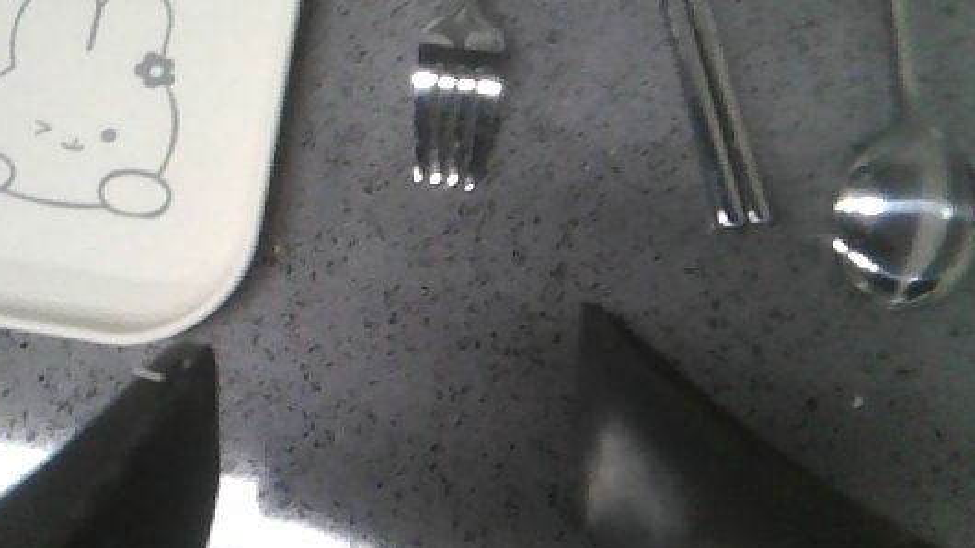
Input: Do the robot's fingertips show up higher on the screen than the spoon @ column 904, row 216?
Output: no
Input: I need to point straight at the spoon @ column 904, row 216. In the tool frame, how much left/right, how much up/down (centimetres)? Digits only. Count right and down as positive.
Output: (13.4, 3.0)
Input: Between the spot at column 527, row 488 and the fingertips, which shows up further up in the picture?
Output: the fingertips
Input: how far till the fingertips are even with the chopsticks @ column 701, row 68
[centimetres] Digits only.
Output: 15.2
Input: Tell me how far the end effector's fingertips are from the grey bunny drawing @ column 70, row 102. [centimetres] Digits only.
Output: 18.2
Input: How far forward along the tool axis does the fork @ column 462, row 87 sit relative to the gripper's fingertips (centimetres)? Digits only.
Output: 15.3
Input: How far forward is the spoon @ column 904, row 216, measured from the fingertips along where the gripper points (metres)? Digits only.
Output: 0.125
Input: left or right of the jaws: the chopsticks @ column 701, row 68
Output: right
